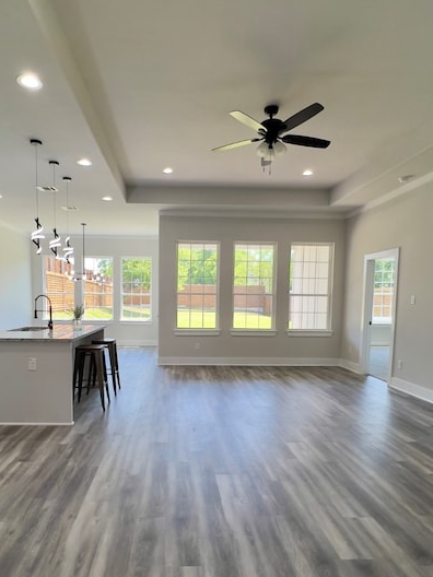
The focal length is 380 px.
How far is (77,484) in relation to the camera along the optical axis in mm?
2518

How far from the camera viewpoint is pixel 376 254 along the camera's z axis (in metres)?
6.91

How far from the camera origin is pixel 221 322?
25.1ft

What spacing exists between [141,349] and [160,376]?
11.2 feet

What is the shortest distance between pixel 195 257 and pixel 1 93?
4.89 meters

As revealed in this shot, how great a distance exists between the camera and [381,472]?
9.76 feet

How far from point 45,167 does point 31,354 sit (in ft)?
7.90

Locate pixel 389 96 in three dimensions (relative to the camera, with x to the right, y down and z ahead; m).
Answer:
(1.59, -1.76, 4.02)

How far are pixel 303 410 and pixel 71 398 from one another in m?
2.72

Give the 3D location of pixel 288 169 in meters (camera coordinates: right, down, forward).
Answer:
(1.02, -1.71, 6.08)

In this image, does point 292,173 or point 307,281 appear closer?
point 292,173

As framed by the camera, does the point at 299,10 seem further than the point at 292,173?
No

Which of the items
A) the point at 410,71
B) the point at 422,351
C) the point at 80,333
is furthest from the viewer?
the point at 422,351

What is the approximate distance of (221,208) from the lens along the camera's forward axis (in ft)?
23.9

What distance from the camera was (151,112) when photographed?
412 cm

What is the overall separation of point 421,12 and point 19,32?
2.57 meters

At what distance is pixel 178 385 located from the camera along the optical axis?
5.72 meters

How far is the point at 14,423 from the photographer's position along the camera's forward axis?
372cm

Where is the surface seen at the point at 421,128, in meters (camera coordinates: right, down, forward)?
(2.21, -1.71, 4.70)

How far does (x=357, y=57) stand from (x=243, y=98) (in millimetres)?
1023

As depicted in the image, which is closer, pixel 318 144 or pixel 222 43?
pixel 222 43

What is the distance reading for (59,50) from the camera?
9.02ft

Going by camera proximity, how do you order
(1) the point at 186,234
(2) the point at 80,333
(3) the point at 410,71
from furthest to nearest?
(1) the point at 186,234
(2) the point at 80,333
(3) the point at 410,71
